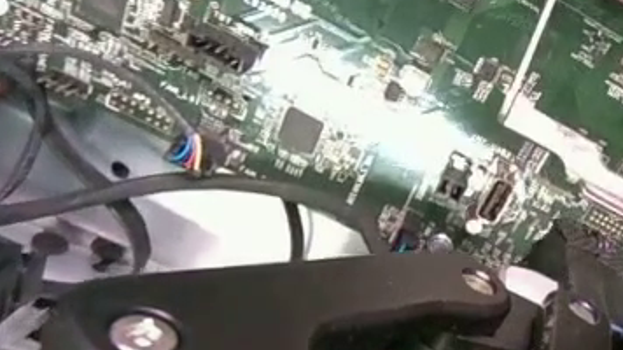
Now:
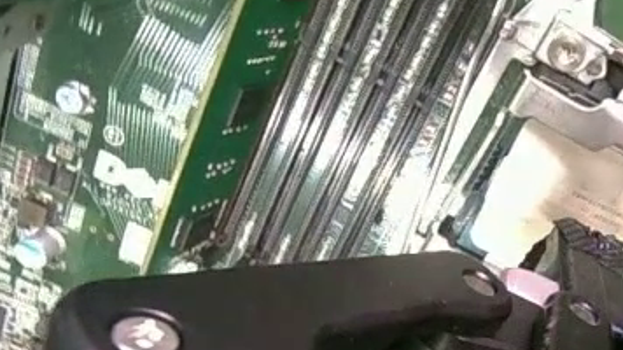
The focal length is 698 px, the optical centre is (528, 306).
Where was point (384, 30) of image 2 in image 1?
out of view
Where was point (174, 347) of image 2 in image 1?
on the gripper
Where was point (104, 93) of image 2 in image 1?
out of view
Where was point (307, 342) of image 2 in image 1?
on the gripper
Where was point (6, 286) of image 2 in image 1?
out of view
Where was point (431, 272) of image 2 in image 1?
on the gripper
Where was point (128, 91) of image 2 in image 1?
out of view
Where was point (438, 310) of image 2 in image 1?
on the gripper
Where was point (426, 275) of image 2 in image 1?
on the gripper
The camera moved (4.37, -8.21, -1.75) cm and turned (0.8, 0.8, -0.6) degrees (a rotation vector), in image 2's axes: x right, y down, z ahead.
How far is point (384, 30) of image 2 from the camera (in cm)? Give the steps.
Match in image 1: out of view, so can't triangulate
Depth by eye ≈ 15.9 cm
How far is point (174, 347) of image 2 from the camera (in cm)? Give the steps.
Match in image 1: it moves with the camera, so can't triangulate
Depth by eye ≈ 6.9 cm
